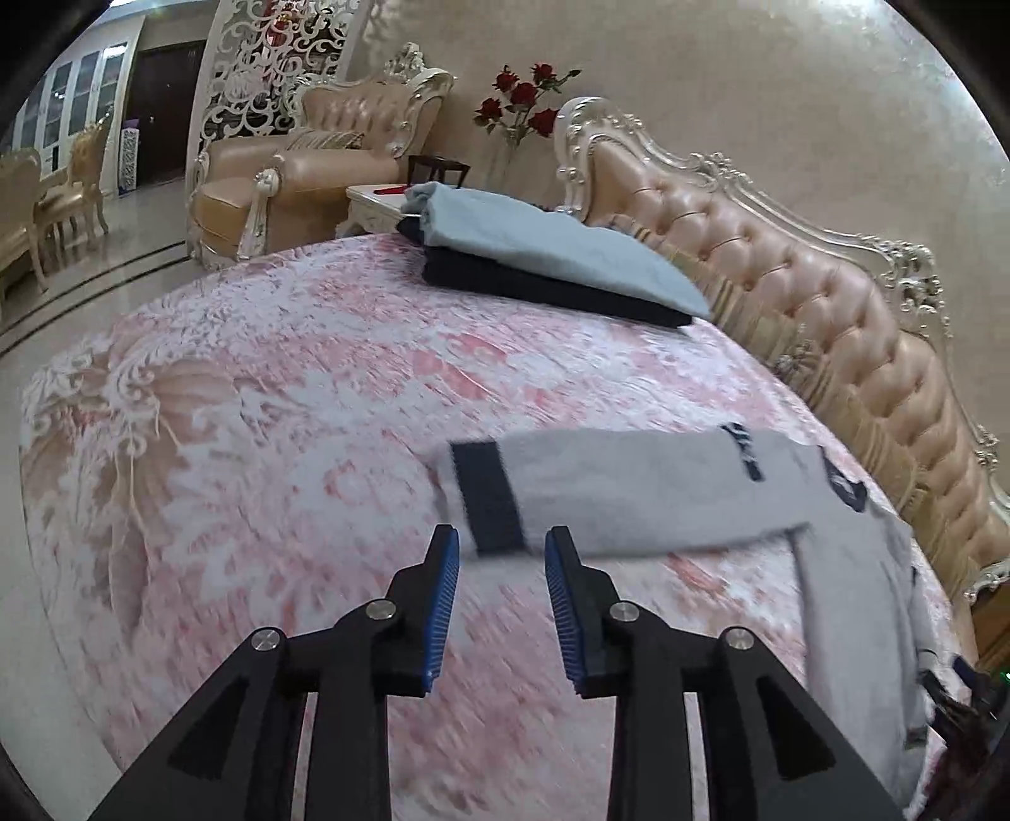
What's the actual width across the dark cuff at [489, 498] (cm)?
2.7
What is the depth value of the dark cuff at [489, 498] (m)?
0.200
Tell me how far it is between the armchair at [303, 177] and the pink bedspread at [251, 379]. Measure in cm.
116.8
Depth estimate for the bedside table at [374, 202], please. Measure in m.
0.989
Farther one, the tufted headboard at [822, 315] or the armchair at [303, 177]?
armchair
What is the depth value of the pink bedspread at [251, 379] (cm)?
20.3
